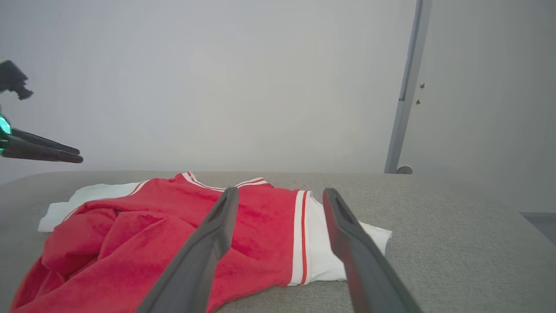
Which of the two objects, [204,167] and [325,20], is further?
[204,167]

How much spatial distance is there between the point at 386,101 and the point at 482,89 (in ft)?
0.747

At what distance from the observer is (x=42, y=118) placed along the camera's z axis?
21.80 inches

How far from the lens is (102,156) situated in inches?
23.16

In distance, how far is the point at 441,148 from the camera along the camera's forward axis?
51.8 centimetres

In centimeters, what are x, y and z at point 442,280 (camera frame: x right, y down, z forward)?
(16.1, 12.2, 20.0)

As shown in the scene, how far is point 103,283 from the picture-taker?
0.609ft

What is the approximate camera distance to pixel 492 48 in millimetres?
412

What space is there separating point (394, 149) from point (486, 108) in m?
0.220

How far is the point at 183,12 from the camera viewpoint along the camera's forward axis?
0.403m

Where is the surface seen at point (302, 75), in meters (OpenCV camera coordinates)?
(0.051, -0.163, 0.434)

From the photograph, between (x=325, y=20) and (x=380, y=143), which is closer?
(x=325, y=20)

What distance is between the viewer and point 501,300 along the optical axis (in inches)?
7.08

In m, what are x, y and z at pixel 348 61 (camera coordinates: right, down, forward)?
(0.139, -0.183, 0.414)

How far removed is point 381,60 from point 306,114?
177 millimetres

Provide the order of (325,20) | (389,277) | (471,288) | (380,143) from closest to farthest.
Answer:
(389,277) → (471,288) → (325,20) → (380,143)

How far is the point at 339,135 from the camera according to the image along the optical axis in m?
0.483

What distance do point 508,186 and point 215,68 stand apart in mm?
807

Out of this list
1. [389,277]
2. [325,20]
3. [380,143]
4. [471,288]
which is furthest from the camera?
[380,143]

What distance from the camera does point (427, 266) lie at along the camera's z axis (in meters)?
0.213

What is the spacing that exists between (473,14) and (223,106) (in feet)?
1.758

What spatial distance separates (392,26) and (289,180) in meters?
0.335

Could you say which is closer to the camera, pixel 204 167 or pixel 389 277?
pixel 389 277
